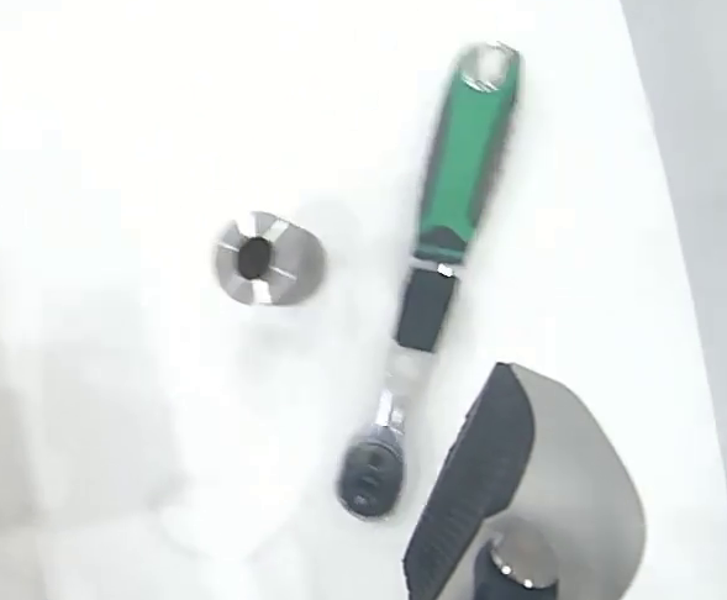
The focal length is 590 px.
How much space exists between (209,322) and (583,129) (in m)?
0.19

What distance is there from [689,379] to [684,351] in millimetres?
11

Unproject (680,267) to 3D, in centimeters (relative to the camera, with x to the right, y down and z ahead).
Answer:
(12.1, -1.0, 26.7)

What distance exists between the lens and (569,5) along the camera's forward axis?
10.87 inches

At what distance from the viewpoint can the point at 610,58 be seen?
0.27 meters

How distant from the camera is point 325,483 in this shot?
292mm

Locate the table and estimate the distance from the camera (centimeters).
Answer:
(172,5), 31.0 centimeters

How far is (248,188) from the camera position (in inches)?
11.87

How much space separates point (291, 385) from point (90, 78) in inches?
8.20

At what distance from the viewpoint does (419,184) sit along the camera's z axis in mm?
286

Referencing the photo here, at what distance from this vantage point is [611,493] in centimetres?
9.1

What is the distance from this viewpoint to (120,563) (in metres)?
0.31

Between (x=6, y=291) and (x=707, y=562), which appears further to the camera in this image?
(x=6, y=291)

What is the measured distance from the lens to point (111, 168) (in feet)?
1.04

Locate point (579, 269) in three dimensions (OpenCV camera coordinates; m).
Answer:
(0.086, -0.009, 0.274)

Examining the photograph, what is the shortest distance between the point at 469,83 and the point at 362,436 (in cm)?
16.1
